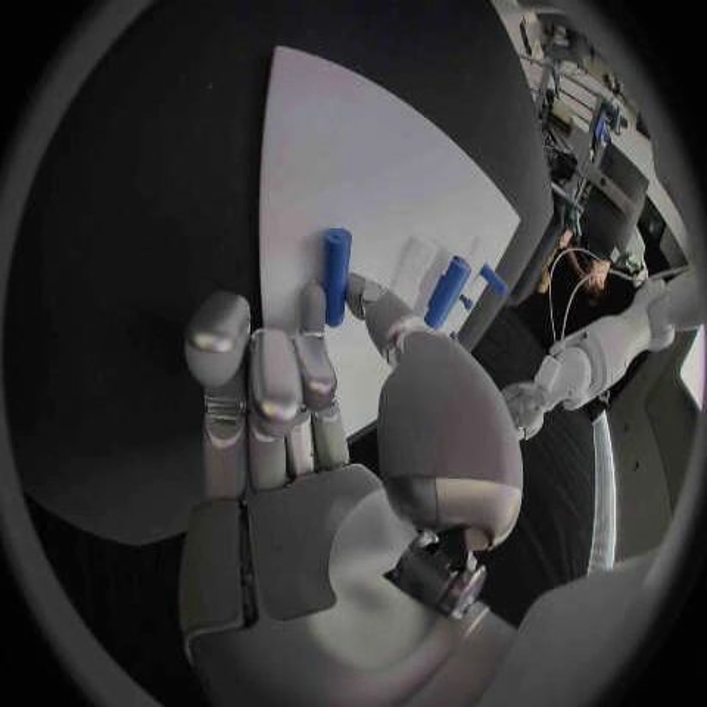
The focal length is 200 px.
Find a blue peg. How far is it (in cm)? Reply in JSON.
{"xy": [335, 274], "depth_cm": 11.4}
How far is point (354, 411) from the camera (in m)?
0.294
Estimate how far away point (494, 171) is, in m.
0.135
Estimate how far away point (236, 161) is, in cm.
6.1
